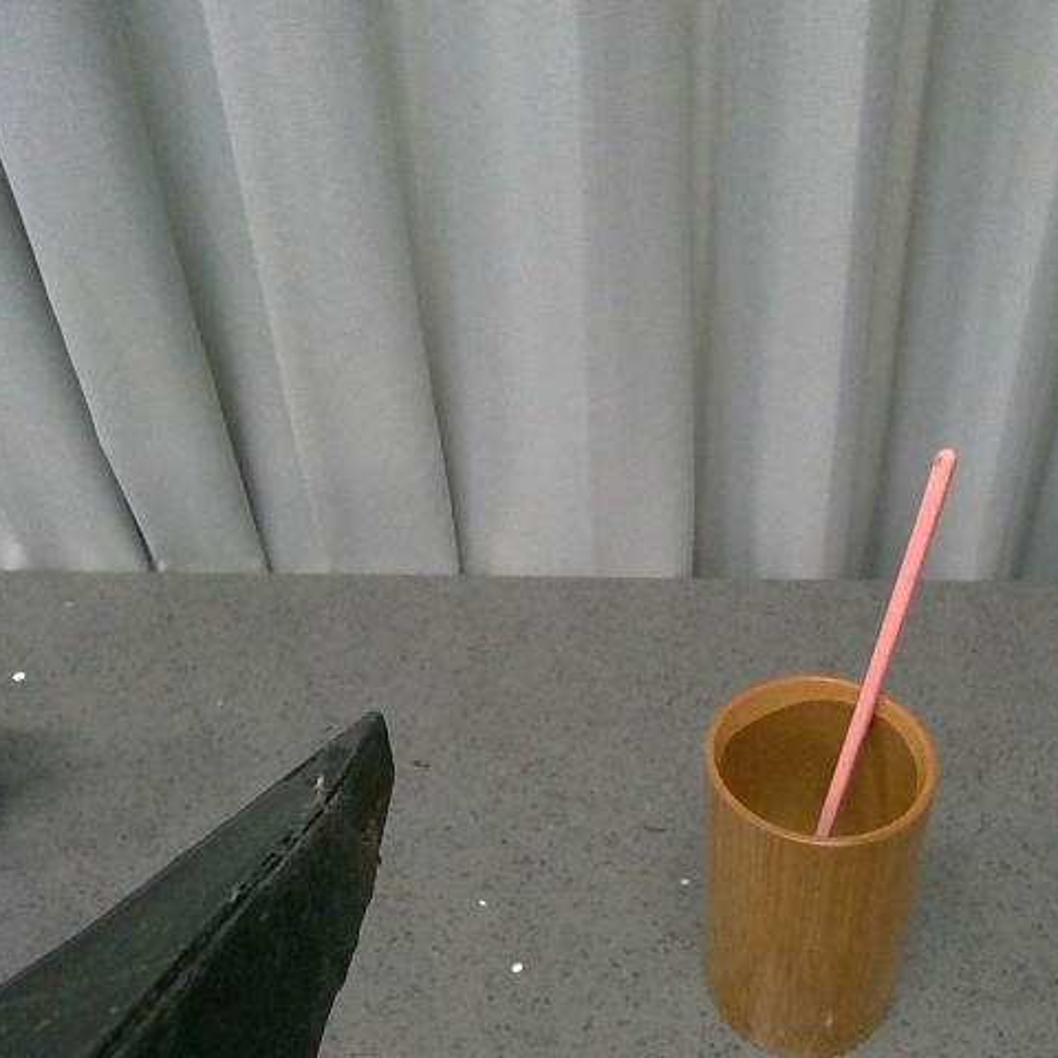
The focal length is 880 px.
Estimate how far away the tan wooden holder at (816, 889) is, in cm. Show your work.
Actual size ≈ 7.2 cm
Edges: (708, 866), (918, 866)
Apparent size = 918 - 708 = 210 px
Distance from the camera = focal length × actual size / apparent size = 880 × 7.2 / 210 = 30.2 cm
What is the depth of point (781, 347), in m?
0.568
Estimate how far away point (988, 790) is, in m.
0.461
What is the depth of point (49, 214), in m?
0.496
